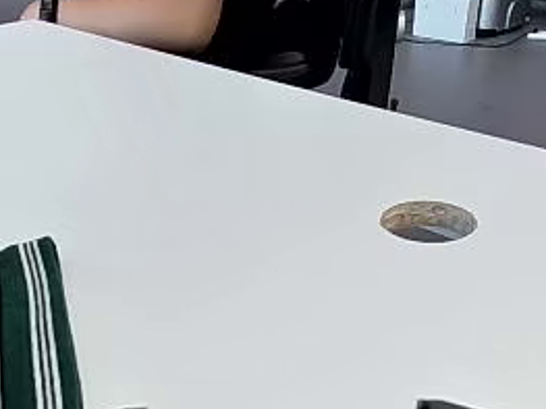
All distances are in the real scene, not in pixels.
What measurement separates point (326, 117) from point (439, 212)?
152mm

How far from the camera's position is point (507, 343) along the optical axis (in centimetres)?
23.8

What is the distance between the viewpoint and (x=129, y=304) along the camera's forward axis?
11.01 inches

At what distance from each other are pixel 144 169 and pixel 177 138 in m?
0.051

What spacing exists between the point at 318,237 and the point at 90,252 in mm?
114

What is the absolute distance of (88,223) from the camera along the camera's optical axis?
0.352m

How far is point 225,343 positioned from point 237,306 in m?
0.027

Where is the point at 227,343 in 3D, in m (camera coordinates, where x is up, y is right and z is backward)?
(-0.056, -0.019, -0.250)

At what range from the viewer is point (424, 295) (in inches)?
10.69

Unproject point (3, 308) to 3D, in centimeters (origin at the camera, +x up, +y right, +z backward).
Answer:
(-4.5, -11.7, -27.8)

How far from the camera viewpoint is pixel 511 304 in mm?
261

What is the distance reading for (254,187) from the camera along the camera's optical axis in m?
0.380

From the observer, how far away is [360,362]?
0.235 m

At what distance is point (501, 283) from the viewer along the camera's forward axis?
10.82 inches

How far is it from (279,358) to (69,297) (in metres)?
0.105

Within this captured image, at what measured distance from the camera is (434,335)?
0.811ft

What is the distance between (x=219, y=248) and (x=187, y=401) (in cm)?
11.2

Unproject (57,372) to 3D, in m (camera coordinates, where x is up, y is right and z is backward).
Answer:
(-0.063, -0.082, -0.236)
